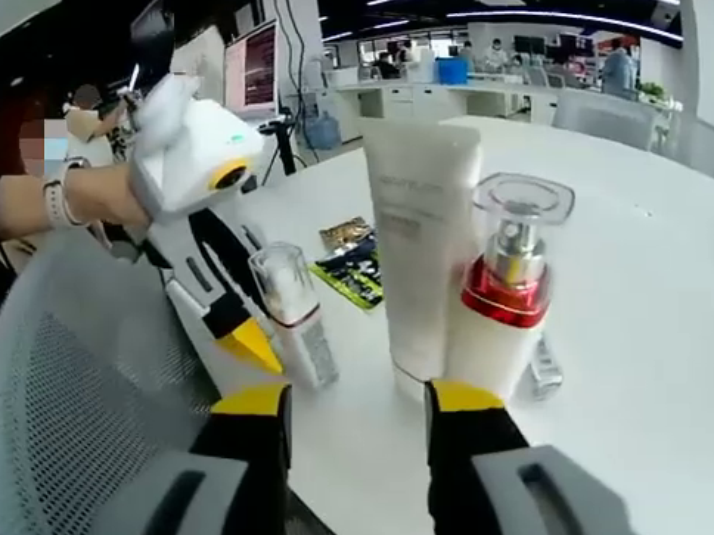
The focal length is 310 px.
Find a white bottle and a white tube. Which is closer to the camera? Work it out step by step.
White bottle: pixel (282, 276), depth ≈ 16.7 cm
White tube: pixel (424, 165), depth ≈ 12.1 cm
Compare the depths: 12.1 < 16.7
Closer: white tube
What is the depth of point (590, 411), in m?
0.157
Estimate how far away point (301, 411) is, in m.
0.207
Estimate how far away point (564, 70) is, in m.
2.711
